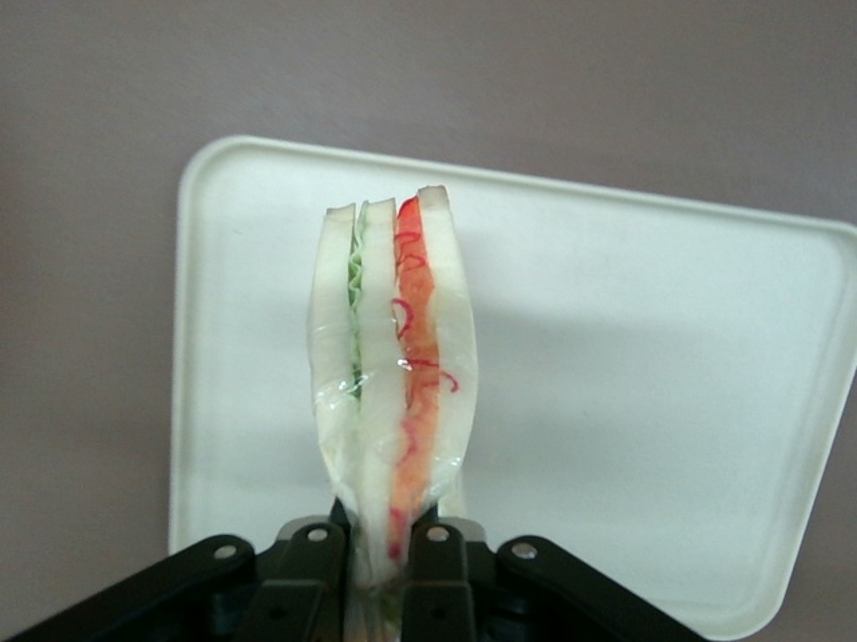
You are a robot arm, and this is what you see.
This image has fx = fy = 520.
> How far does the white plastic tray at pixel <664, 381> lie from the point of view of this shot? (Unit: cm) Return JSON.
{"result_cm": 30.2}
